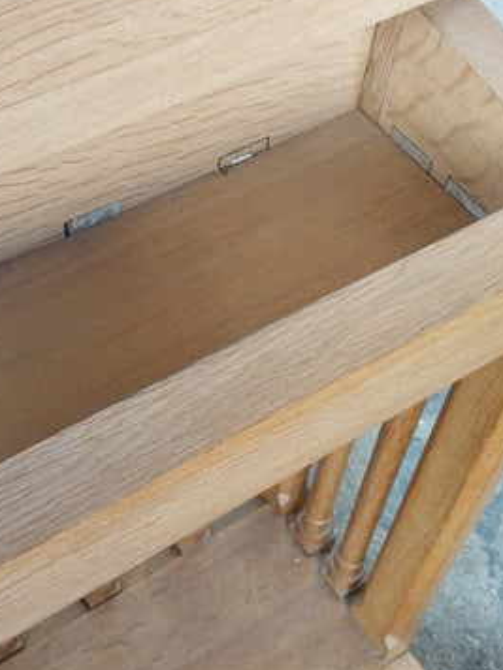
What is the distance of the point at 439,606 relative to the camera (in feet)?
4.27

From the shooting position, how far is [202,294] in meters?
0.67

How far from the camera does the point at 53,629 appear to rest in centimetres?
103

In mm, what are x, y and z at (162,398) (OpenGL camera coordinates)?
(-45, -32, -518)

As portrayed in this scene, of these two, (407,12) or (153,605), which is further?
(153,605)

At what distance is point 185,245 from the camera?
693 millimetres

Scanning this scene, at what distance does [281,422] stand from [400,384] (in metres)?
0.09

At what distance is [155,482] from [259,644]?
62 centimetres

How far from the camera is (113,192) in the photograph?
685 millimetres

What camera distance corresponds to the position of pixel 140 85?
1.70 feet

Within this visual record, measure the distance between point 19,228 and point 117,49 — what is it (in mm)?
196

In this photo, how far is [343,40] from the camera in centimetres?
70

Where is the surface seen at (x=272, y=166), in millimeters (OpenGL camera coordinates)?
(15, 126, -746)

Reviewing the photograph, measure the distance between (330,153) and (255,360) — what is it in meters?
0.27

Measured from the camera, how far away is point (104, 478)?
49 centimetres

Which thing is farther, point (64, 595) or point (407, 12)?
point (407, 12)

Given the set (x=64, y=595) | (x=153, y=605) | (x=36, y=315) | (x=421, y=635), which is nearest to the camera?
(x=64, y=595)

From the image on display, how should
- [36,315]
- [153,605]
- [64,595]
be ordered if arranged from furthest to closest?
1. [153,605]
2. [36,315]
3. [64,595]

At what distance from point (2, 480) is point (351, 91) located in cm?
43

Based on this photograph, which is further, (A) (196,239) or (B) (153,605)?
(B) (153,605)

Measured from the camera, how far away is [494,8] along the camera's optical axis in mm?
1924

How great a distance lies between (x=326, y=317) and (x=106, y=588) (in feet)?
1.93

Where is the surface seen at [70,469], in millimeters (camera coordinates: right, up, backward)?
(-88, -65, -491)
